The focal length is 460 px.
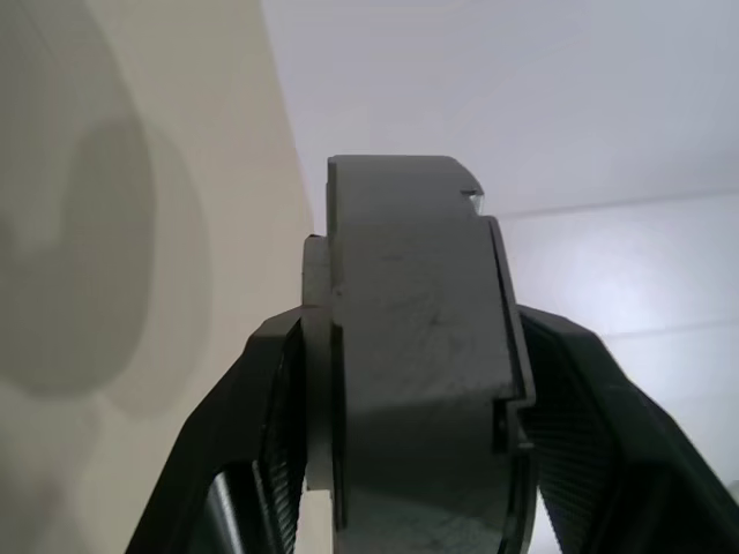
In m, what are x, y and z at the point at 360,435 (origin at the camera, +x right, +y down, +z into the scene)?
(-0.001, 0.024, 0.069)

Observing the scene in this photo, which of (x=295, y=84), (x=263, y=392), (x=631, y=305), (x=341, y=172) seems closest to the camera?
(x=263, y=392)

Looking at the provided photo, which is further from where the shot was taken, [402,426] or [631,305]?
[631,305]

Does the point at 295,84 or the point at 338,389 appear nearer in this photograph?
the point at 338,389

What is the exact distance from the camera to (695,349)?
0.86 metres

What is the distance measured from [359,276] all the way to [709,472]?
0.191 feet

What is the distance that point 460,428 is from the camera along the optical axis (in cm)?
6.9

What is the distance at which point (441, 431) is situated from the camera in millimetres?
69

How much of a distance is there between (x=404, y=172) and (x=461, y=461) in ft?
0.19

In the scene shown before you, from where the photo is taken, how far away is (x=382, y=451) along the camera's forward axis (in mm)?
69

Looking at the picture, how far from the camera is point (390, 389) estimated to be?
0.07 meters

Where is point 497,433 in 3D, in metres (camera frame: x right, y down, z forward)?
(0.020, 0.024, 0.068)

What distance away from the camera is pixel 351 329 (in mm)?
74

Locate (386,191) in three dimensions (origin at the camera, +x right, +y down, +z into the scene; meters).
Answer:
(0.004, -0.018, 0.094)

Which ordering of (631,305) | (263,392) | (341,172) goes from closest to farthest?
(263,392), (341,172), (631,305)

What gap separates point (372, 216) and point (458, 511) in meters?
0.05

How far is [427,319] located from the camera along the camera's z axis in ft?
0.24

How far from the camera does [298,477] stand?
7.9 cm

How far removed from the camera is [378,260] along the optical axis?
0.266 ft

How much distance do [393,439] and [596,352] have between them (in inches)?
1.36

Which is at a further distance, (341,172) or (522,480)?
(341,172)

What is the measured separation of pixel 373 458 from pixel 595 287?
79.7 centimetres

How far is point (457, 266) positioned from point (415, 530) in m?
0.04
